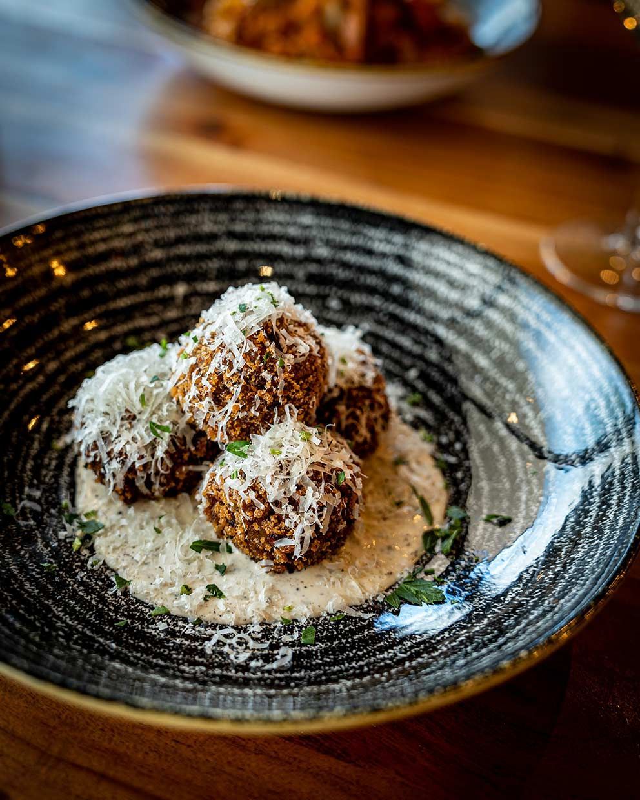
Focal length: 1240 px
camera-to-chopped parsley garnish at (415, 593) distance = 40.2 cm
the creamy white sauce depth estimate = 40.6 cm
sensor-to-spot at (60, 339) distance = 47.6 cm
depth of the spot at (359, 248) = 52.6 cm
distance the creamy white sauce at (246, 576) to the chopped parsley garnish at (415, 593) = 5.5 cm
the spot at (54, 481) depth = 43.4 cm
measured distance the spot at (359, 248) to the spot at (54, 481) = 17.1 cm
